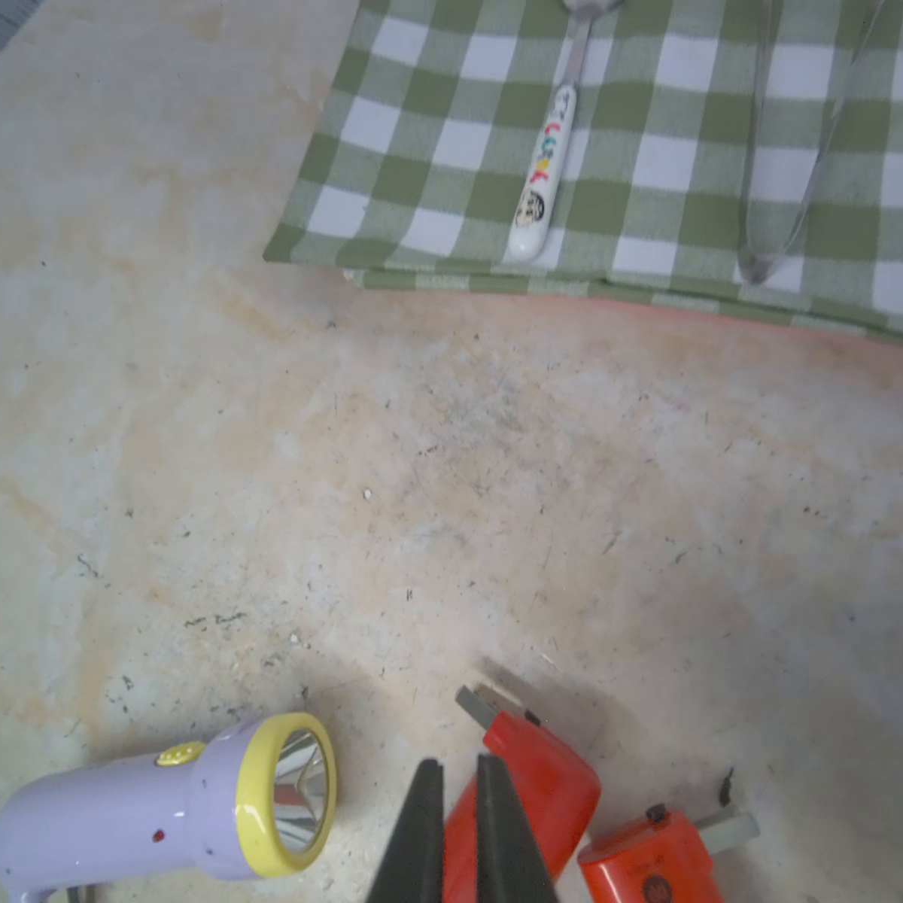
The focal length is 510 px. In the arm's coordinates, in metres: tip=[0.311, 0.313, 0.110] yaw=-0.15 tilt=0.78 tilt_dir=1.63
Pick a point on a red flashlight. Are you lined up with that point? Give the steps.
Red flashlight: at (539, 790)
Spot straight below the gripper: (510, 719)
Offset right in the picture ≈ 0.009 m
Offset up in the picture ≈ -0.017 m
Picture right, in the arm's axes = (cos(yaw), sin(yaw)) = (cos(-0.15), sin(-0.15)) = (0.989, -0.149)
Picture up, in the arm's axes = (-sin(yaw), cos(yaw)) = (0.149, 0.989)
Move = offset right × picture right + offset up × picture up = 0.009 × (0.989, -0.149) + (-0.017) × (0.149, 0.989) = (0.006, -0.018) m
Goal = tip + move = (0.311, 0.313) + (0.006, -0.018) = (0.317, 0.295) m
Distance to move = √(0.006² + (-0.018)²) = 0.019 m
Lined up (within 0.02 m)? 0.019 < 0.02, so yes
